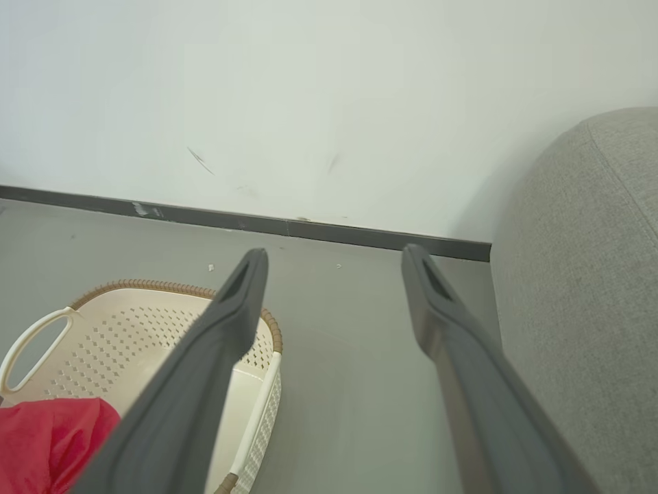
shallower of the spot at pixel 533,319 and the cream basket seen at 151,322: The spot at pixel 533,319.
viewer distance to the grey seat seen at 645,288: 210 mm.
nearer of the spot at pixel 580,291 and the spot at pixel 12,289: The spot at pixel 580,291.
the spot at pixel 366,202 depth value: 582 mm.
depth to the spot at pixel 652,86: 362 mm.
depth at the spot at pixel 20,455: 257 mm.
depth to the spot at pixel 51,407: 306 mm.
